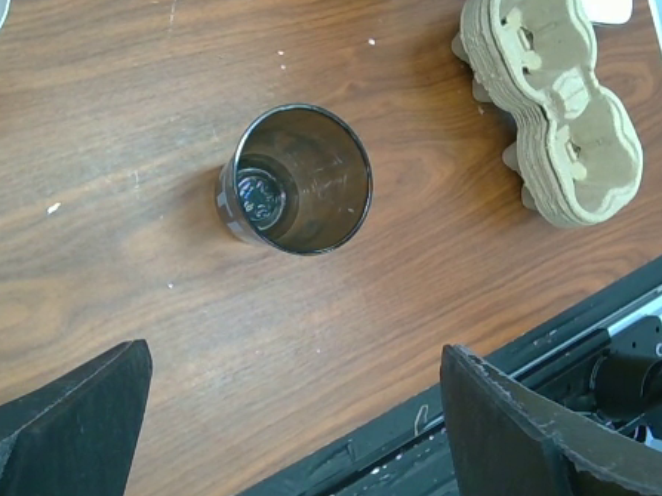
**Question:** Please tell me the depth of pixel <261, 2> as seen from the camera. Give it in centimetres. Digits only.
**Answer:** 43.3

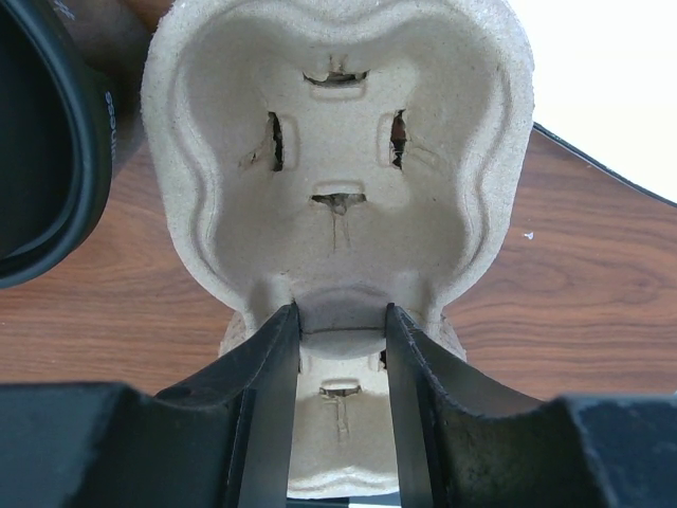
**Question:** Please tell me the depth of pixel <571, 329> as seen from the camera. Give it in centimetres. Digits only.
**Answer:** 25.0

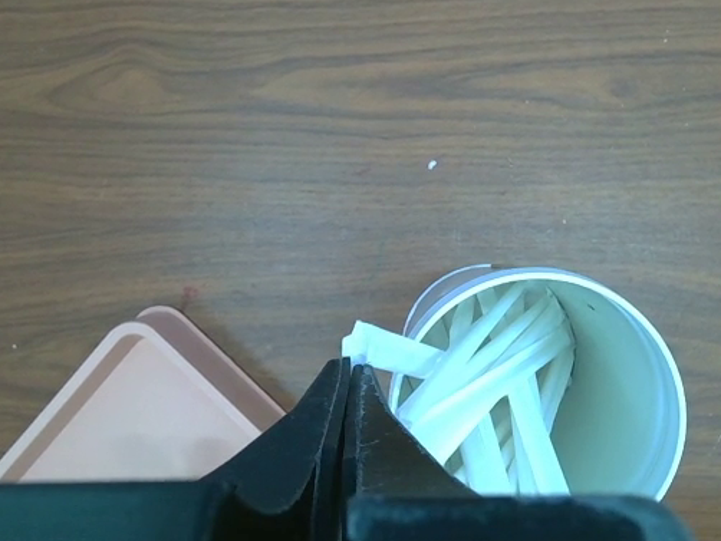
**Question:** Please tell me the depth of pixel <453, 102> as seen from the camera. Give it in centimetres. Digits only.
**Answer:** 34.5

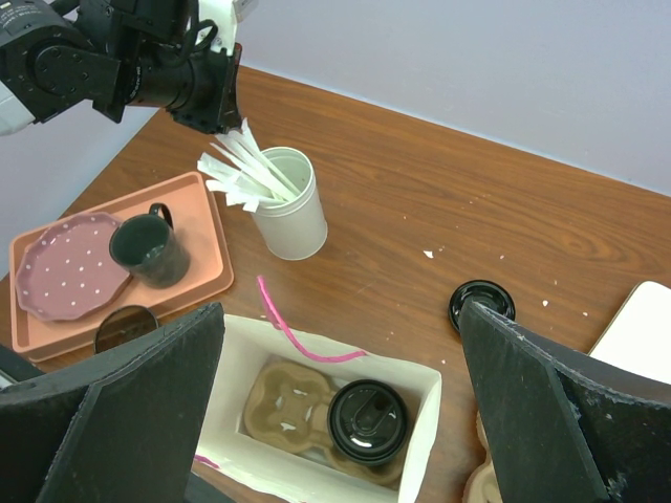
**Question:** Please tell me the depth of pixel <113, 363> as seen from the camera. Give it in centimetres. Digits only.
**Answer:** 8.7

